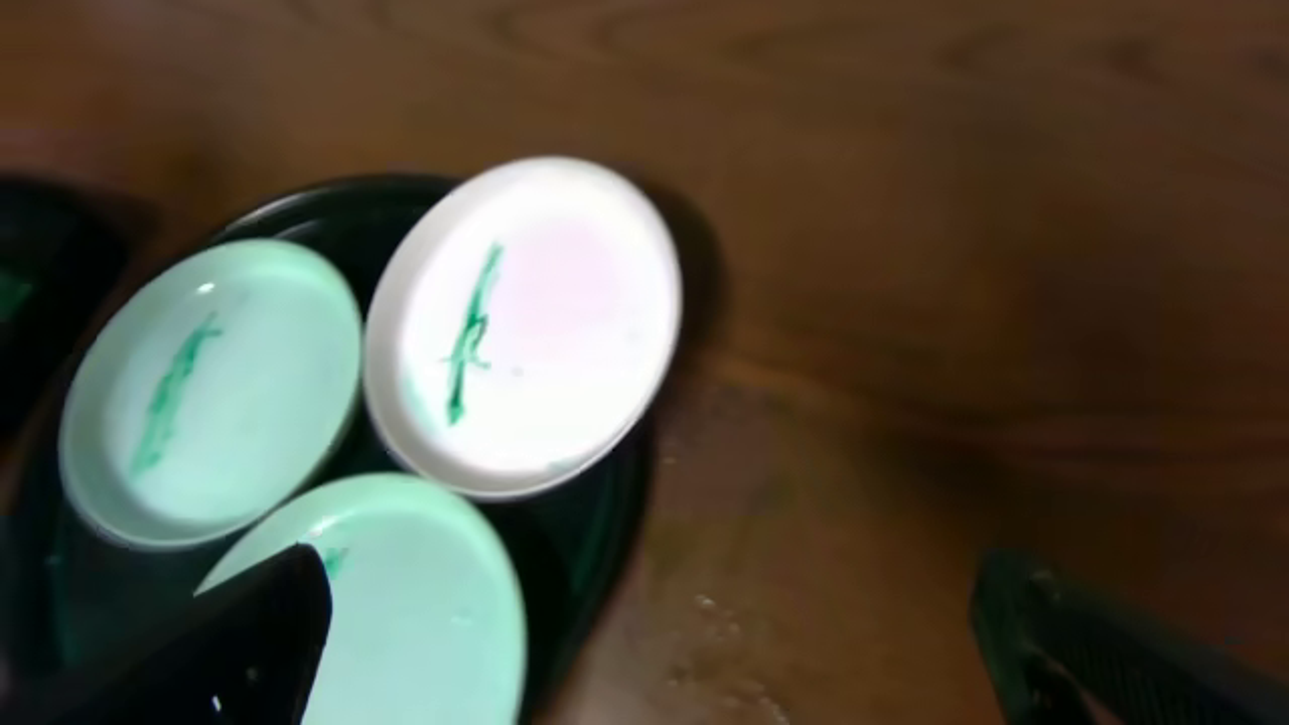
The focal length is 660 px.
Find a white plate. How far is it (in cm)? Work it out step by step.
Location: (526, 315)
Edge pixels: (445, 481), (602, 168)
Span in the image = sqrt((602 - 445)^2 + (481 - 168)^2) = 350 px
Real span ≈ 18.1 cm
Depth = focal length * real span / span in the image = 660 * 18.1 / 350 = 34.1 cm
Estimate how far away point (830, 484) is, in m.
0.319
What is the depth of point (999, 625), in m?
0.088
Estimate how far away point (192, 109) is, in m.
0.500
